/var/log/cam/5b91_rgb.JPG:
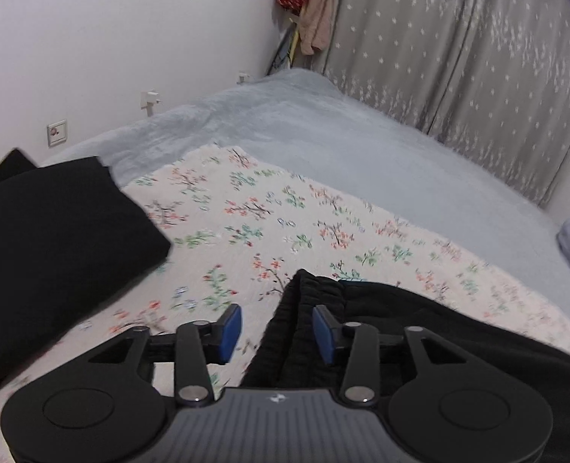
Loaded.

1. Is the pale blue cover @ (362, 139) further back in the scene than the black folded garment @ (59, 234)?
Yes.
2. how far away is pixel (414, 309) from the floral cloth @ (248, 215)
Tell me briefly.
Looks like 0.220 m.
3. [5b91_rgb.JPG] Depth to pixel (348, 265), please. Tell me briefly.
Estimated at 0.325 m.
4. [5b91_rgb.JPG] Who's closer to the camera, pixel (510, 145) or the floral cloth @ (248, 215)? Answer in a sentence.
Pretty sure it's the floral cloth @ (248, 215).
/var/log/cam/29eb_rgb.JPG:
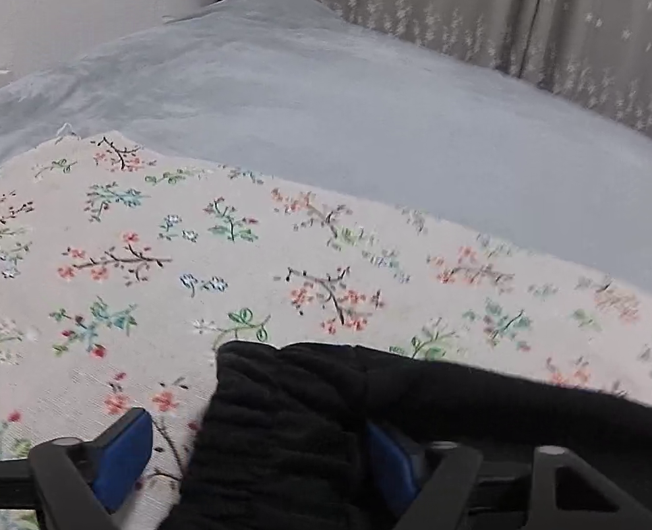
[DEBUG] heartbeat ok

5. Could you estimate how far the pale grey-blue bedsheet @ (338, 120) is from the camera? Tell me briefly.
About 0.491 m from the camera.
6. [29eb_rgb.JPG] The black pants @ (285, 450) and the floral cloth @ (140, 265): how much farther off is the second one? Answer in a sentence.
The floral cloth @ (140, 265) sits 0.109 m further back.
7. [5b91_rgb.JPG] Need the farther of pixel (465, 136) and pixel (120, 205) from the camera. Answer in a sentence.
The farther one is pixel (465, 136).
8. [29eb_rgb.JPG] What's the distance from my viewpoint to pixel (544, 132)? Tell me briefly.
0.653 m from the camera.
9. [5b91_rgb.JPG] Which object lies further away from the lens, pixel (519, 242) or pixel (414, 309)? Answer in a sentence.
Pixel (519, 242) is the more distant one.
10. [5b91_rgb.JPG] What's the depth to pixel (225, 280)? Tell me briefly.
0.265 m or so.
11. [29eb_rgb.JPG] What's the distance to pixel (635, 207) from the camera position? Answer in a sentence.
Its depth is about 0.514 m.
